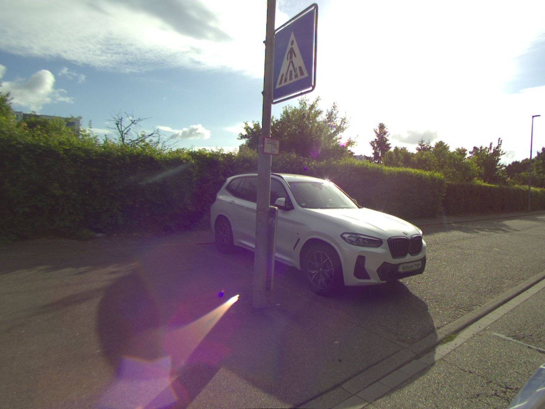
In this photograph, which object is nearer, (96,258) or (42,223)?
(96,258)

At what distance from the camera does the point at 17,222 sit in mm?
6787

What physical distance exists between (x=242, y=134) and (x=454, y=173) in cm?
1463

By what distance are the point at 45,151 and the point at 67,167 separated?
1.80ft

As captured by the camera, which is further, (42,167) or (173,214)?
(173,214)

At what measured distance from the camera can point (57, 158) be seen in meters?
7.27

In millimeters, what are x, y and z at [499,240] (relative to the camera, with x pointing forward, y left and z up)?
(11017, -7482, -1134)

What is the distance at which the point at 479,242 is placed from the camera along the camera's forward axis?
33.6ft

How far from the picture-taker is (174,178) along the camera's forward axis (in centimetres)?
882

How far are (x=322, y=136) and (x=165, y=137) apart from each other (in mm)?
10455

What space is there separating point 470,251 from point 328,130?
9654 millimetres

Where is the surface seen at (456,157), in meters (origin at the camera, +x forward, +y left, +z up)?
(22.49, -12.38, 3.02)

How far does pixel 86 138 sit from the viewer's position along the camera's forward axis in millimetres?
9175

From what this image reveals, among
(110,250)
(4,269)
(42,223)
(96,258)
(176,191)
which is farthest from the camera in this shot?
(176,191)

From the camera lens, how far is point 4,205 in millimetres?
6884

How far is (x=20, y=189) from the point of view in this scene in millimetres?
6856

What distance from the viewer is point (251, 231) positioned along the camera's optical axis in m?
6.24

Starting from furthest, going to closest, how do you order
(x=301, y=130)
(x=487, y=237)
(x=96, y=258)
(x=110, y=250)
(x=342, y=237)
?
(x=301, y=130)
(x=487, y=237)
(x=110, y=250)
(x=96, y=258)
(x=342, y=237)

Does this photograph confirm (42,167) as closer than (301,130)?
Yes

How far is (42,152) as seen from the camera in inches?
281

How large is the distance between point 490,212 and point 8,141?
91.9ft

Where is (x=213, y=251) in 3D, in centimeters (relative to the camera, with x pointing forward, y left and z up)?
(715, 125, -95)

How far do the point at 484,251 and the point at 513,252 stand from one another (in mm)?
705
